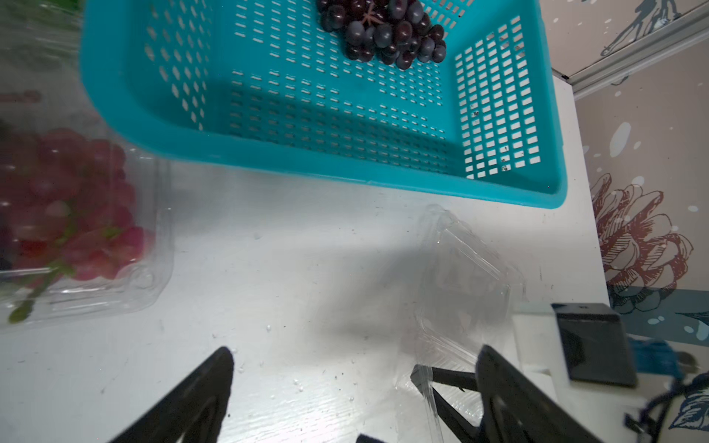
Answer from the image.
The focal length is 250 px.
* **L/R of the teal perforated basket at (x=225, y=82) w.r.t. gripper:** Left
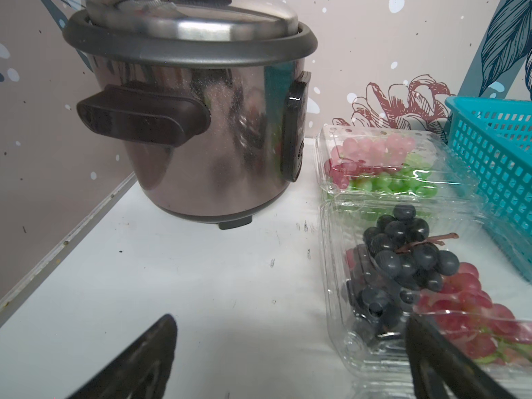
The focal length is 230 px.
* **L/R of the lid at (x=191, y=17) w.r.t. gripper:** Left
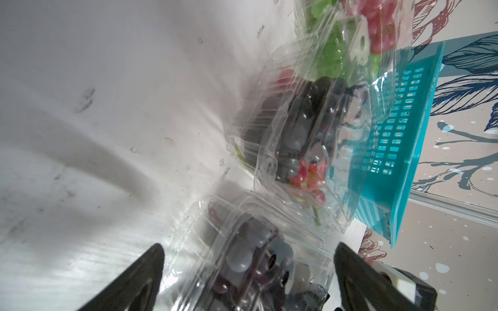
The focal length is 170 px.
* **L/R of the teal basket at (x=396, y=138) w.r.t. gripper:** Right
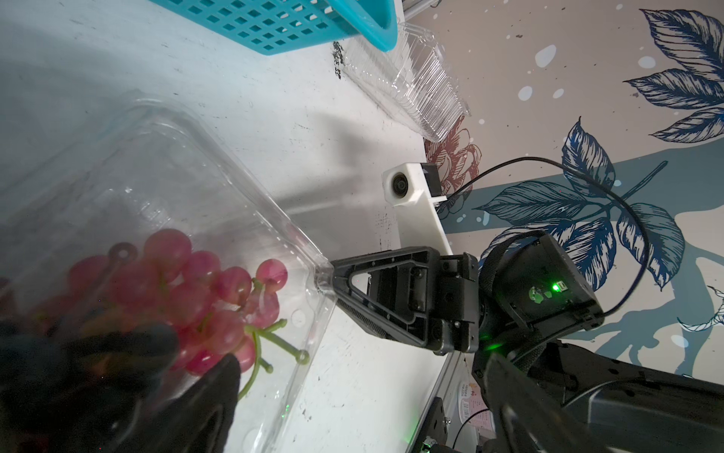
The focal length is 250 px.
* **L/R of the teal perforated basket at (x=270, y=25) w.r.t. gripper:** Left
